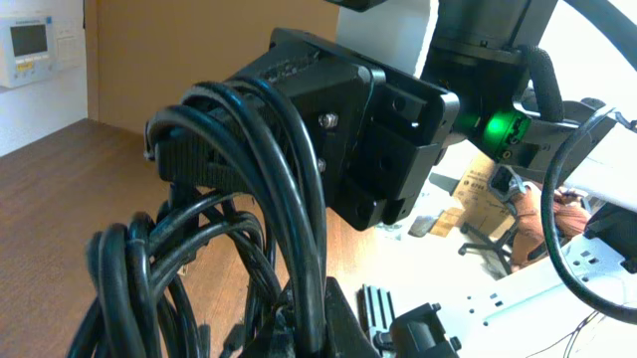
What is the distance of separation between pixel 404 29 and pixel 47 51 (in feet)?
2.66

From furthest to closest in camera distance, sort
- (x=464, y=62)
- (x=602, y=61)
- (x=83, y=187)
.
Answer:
(x=602, y=61)
(x=83, y=187)
(x=464, y=62)

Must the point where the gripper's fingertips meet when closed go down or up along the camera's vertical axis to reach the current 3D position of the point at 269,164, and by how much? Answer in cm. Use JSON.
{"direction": "up", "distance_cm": 3.7}

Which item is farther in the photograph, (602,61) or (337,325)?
(602,61)

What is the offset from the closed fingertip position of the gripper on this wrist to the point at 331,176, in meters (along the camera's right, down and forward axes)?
(0.007, -0.035, 0.049)

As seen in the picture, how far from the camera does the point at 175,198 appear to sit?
0.12m

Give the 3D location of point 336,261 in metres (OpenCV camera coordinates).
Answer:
(0.037, 0.171, 0.678)

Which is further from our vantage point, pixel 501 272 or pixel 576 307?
pixel 501 272

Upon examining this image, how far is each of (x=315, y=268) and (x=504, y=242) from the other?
273.2 cm

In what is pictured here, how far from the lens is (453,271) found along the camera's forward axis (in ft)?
7.00

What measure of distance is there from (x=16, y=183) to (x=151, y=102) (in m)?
0.34

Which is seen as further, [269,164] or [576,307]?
[576,307]

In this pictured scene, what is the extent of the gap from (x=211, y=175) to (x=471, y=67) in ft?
0.54

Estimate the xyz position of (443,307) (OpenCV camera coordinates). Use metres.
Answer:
(0.150, 0.155, 0.388)

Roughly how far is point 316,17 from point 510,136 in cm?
63.4

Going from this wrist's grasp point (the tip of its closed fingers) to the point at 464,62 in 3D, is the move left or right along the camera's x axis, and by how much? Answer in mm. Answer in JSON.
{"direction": "right", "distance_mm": 86}

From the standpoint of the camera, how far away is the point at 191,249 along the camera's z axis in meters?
0.11

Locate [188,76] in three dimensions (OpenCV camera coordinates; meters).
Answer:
(-0.322, -0.256, 0.794)

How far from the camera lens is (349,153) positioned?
0.14 metres

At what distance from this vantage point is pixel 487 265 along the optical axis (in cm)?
233.5

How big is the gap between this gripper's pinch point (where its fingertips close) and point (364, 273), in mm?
607

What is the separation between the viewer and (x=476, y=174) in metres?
2.43

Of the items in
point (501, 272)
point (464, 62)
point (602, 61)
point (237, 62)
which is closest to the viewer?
point (464, 62)

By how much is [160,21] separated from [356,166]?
2.599 ft

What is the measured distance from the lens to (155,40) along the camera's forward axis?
76.1 cm

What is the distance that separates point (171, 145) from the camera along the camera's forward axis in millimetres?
109

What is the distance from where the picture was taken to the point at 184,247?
0.11 meters
